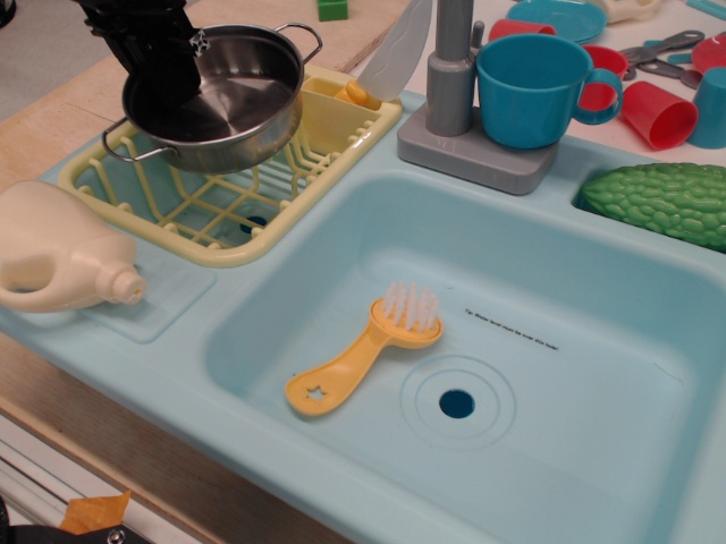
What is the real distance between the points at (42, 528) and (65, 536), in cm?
1.0
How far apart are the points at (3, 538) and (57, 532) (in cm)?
2.0
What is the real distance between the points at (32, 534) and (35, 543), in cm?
0.4
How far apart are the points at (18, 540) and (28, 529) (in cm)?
0.5
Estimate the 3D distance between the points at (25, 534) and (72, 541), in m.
0.02
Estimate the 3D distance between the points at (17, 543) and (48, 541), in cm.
1.2
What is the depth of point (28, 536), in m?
0.26
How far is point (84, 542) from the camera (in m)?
0.26
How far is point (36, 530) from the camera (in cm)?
26.5
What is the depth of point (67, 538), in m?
0.26
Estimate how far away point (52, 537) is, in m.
0.26
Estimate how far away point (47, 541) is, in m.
0.26
